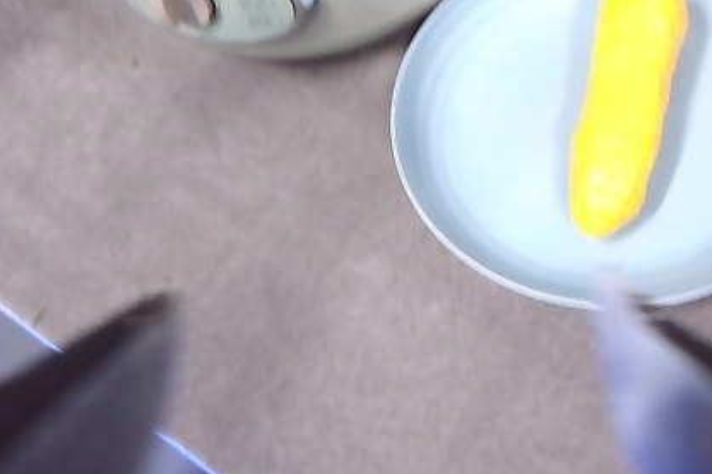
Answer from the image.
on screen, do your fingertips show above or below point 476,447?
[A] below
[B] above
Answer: [B] above
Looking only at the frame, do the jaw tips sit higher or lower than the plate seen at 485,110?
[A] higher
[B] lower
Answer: [B] lower
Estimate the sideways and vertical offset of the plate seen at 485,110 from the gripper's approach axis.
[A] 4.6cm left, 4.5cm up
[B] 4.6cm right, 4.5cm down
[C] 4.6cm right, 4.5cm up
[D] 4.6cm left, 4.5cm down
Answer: [B] 4.6cm right, 4.5cm down
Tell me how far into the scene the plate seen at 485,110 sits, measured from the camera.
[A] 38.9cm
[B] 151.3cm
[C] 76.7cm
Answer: [A] 38.9cm
